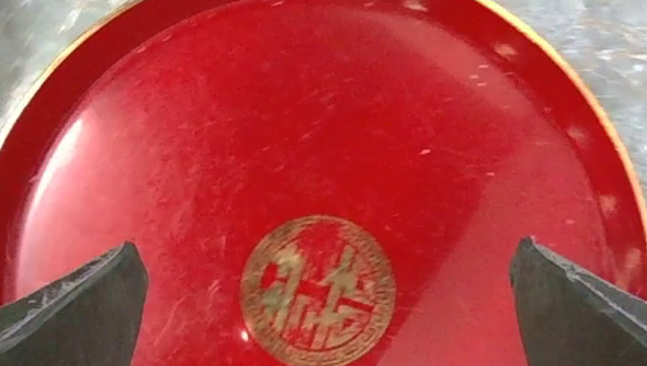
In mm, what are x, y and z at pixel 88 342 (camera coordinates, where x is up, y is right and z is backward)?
(-28, -41, -115)

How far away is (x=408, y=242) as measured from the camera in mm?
306

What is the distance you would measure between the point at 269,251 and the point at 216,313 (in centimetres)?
3.7

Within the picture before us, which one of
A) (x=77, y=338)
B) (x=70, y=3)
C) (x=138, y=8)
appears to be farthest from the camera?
(x=70, y=3)

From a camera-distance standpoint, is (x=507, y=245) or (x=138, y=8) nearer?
(x=138, y=8)

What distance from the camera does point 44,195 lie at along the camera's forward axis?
29.8 cm

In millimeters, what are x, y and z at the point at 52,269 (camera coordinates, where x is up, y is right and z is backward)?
(-39, -122, -295)

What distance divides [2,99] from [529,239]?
9.90 inches

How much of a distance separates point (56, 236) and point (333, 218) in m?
0.126

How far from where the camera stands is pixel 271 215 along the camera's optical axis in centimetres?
30.2

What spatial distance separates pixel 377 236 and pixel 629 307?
0.671 ft

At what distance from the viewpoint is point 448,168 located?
1.015ft

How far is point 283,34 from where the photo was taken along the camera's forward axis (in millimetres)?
305

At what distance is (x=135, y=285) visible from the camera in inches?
5.68

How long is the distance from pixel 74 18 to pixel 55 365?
239 millimetres

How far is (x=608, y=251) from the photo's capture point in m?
0.313

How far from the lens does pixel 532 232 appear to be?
0.310 m

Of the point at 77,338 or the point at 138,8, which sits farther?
the point at 138,8

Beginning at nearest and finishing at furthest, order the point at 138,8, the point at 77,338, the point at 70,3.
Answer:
1. the point at 77,338
2. the point at 138,8
3. the point at 70,3

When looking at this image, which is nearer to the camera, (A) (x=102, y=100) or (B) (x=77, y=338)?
(B) (x=77, y=338)

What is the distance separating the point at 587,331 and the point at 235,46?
23.2cm

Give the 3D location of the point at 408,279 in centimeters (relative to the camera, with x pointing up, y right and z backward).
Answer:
(-4.5, 4.0, -30.5)

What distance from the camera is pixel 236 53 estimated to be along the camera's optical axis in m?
0.304
